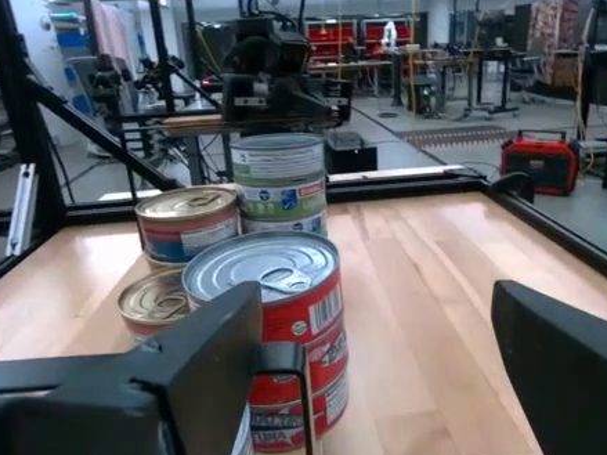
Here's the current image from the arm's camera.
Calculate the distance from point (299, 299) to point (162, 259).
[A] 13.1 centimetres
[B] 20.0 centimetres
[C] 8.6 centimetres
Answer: [B]
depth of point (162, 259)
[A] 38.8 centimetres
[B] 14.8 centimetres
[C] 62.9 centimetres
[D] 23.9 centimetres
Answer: [A]
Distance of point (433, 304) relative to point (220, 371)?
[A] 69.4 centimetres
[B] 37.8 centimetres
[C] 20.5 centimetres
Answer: [B]
